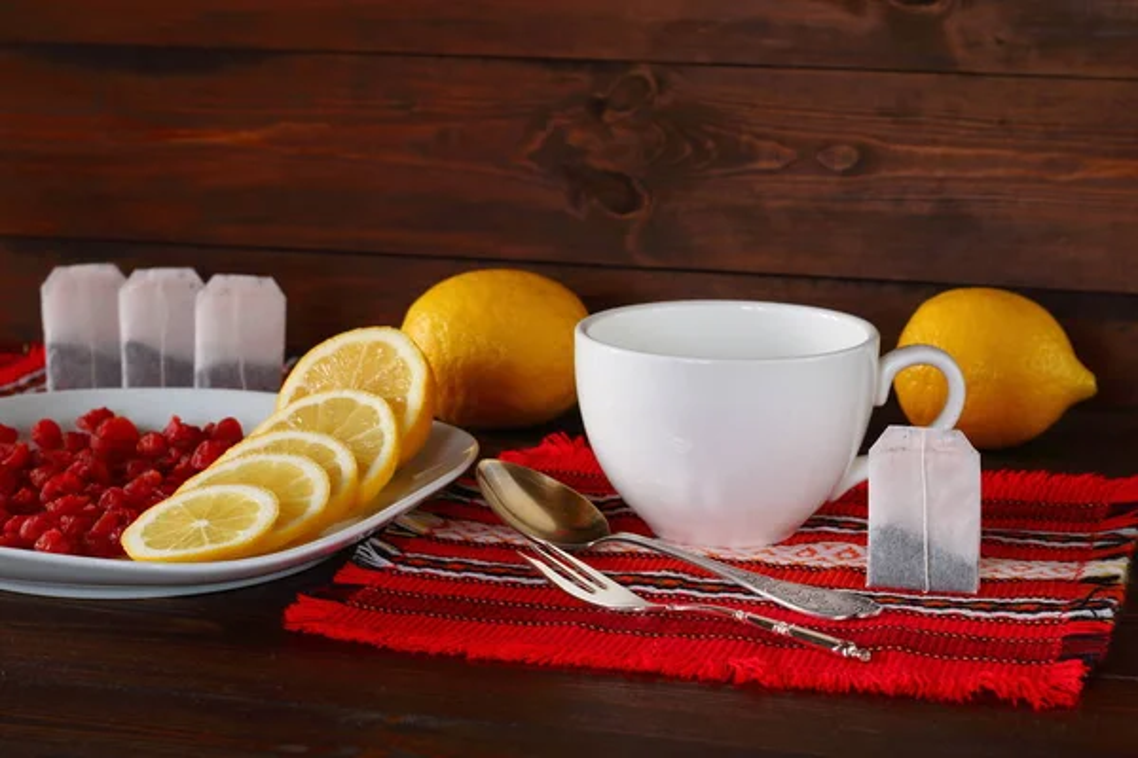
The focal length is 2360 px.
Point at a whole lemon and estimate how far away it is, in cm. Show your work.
Location: (994, 366)
Edge pixels: (901, 334), (1093, 395)
Span in pixels = √((1093 - 901)² + (395 - 334)²) = 201 px
Physical span ≈ 7.6 cm
Distance = focal length · physical span / span in pixels = 2360 · 7.6 / 201 = 89.2 cm
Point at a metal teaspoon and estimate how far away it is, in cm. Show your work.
Location: (590, 527)
Edge pixels: (477, 474), (875, 614)
Span in pixels = √((875 - 477)² + (614 - 474)²) = 422 px
Physical span ≈ 14.0 cm
Distance = focal length · physical span / span in pixels = 2360 · 14.0 / 422 = 78.3 cm
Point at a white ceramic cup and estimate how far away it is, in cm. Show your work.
Location: (734, 410)
Edge pixels: (583, 417), (962, 398)
Span in pixels = √((962 - 583)² + (417 - 398)²) = 379 px
Physical span ≈ 12.1 cm
Distance = focal length · physical span / span in pixels = 2360 · 12.1 / 379 = 75.3 cm
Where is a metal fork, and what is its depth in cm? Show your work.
Location: (636, 603)
Edge pixels: (518, 554), (867, 656)
Span in pixels = √((867 - 518)² + (656 - 554)²) = 364 px
Physical span ≈ 11.2 cm
Distance = focal length · physical span / span in pixels = 2360 · 11.2 / 364 = 72.6 cm
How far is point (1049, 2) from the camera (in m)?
0.954
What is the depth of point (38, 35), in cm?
107.8
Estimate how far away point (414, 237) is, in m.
1.062
